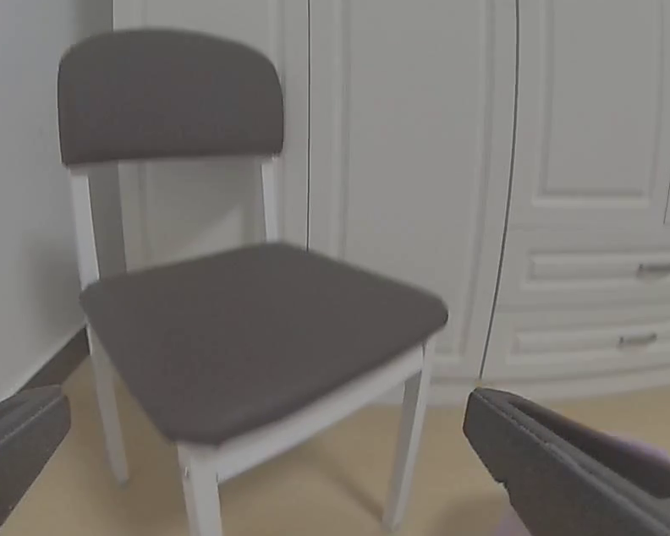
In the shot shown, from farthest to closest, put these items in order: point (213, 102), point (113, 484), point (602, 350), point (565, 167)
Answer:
point (602, 350), point (565, 167), point (113, 484), point (213, 102)

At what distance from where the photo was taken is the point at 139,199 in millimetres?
834

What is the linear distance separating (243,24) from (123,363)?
2.066 ft

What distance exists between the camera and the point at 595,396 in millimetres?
1053

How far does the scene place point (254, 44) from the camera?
28.65 inches

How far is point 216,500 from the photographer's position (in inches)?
15.74

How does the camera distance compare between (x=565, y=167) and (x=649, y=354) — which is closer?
(x=565, y=167)

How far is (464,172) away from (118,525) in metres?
0.892

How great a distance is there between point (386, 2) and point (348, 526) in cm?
92.6

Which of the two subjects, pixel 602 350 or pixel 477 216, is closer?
pixel 477 216

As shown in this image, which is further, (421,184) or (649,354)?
(649,354)

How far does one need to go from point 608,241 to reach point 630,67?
36.3 cm

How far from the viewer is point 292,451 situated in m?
0.894

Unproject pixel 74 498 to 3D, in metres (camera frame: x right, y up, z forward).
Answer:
(-0.451, -0.444, 0.686)

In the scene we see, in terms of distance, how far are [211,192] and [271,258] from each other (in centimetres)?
23.5

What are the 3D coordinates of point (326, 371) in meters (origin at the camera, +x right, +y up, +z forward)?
(-0.007, -0.099, 0.424)

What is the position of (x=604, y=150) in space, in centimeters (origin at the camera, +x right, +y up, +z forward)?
(55.8, 21.7, 81.7)

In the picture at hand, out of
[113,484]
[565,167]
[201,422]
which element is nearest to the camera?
[201,422]

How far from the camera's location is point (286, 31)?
72.1 centimetres

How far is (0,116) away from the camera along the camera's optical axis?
0.666 m

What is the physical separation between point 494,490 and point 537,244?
488mm

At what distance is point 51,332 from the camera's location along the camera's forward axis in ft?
3.051

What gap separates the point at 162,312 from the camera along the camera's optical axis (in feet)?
1.659
